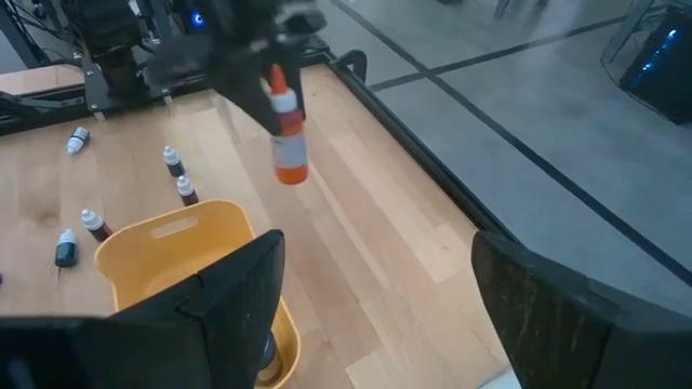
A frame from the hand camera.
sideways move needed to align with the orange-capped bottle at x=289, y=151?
left: 2.6in
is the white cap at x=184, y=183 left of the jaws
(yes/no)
yes
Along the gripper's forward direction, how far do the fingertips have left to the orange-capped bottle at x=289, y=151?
about 9.4in
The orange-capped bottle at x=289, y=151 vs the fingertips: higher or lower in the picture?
higher
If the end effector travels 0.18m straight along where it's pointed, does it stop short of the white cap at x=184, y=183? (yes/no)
yes
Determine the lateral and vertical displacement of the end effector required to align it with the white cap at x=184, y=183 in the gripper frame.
left: 8.8in; down: 3.6in
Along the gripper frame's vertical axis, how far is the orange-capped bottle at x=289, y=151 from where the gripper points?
down: 1.0in
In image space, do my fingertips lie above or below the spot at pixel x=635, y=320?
above
